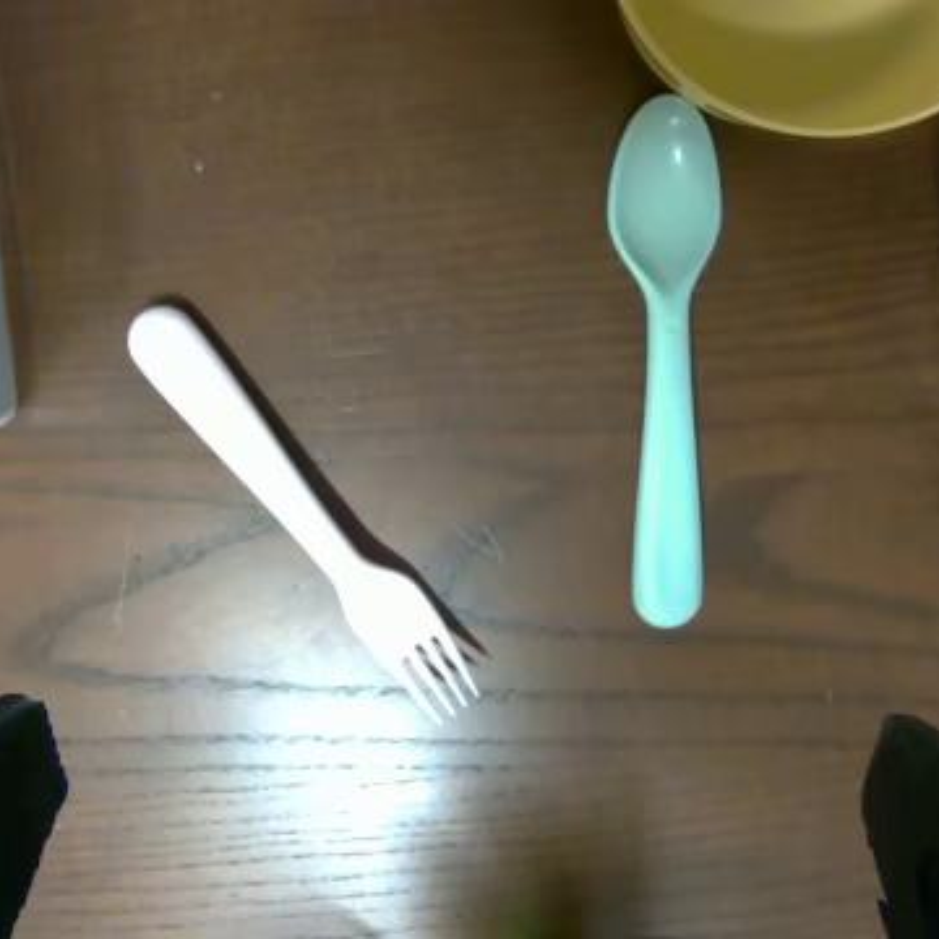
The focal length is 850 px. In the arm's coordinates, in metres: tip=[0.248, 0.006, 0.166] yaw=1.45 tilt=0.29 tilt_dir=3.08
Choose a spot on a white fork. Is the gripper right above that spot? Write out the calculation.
White fork: pixel (389, 611)
Going straight down, the gripper lands at: (462, 495)
Offset right in the image ~ -0.023 m
Offset up in the image ~ -0.039 m
Image right, in the arm's axes = (cos(yaw), sin(yaw)) = (cos(1.45), sin(1.45)) = (0.121, 0.993)
Image up, in the arm's axes = (-sin(yaw), cos(yaw)) = (-0.993, 0.121)
Move = offset right * image right + offset up * image up = -0.023 * (0.121, 0.993) + (-0.039) * (-0.993, 0.121) = (0.036, -0.028) m
New position = tip + move = (0.248, 0.006) + (0.036, -0.028) = (0.284, -0.022) m
Length of the move = sqrt(0.036**2 + (-0.028)**2) = 0.046 m
Lined up (within 0.02 m)? 0.046 >= 0.02, so no
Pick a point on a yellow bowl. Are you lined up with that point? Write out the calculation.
Yellow bowl: pixel (796, 66)
Going straight down, the gripper lands at: (462, 495)
Offset right in the image ~ 0.095 m
Offset up in the image ~ 0.127 m
Image right, in the arm's axes = (cos(yaw), sin(yaw)) = (cos(1.45), sin(1.45)) = (0.121, 0.993)
Image up, in the arm's axes = (-sin(yaw), cos(yaw)) = (-0.993, 0.121)
Move = offset right * image right + offset up * image up = 0.095 * (0.121, 0.993) + 0.127 * (-0.993, 0.121) = (-0.115, 0.110) m
New position = tip + move = (0.248, 0.006) + (-0.115, 0.110) = (0.133, 0.116) m
Length of the move = sqrt((-0.115)**2 + 0.110**2) = 0.159 m
Lined up (within 0.02 m)? 0.159 >= 0.02, so no
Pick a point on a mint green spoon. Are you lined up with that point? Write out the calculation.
Mint green spoon: pixel (669, 191)
Going straight down, the gripper lands at: (462, 495)
Offset right in the image ~ 0.060 m
Offset up in the image ~ 0.092 m
Image right, in the arm's axes = (cos(yaw), sin(yaw)) = (cos(1.45), sin(1.45)) = (0.121, 0.993)
Image up, in the arm's axes = (-sin(yaw), cos(yaw)) = (-0.993, 0.121)
Move = offset right * image right + offset up * image up = 0.060 * (0.121, 0.993) + 0.092 * (-0.993, 0.121) = (-0.084, 0.071) m
New position = tip + move = (0.248, 0.006) + (-0.084, 0.071) = (0.164, 0.077) m
Length of the move = sqrt((-0.084)**2 + 0.071**2) = 0.110 m
Lined up (within 0.02 m)? 0.110 >= 0.02, so no
